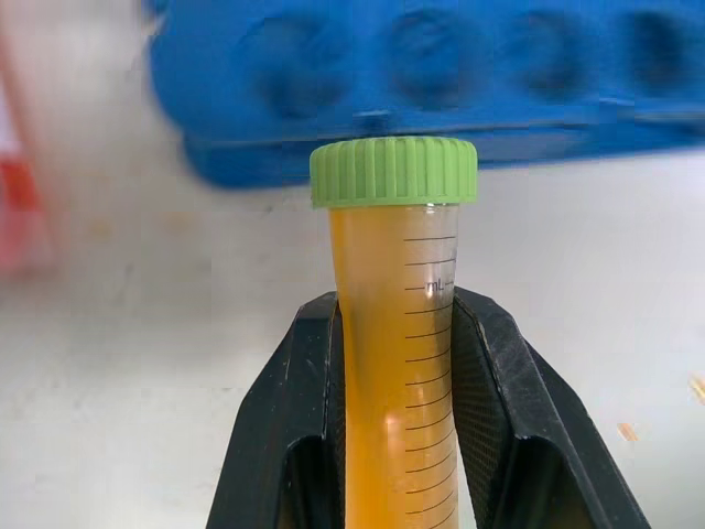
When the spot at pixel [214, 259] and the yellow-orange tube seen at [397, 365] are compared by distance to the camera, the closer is the yellow-orange tube seen at [397, 365].
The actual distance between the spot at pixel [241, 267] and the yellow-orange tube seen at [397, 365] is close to 7.9cm.
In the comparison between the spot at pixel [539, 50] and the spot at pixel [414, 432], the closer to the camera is the spot at pixel [414, 432].
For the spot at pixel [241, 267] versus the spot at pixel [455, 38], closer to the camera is the spot at pixel [455, 38].
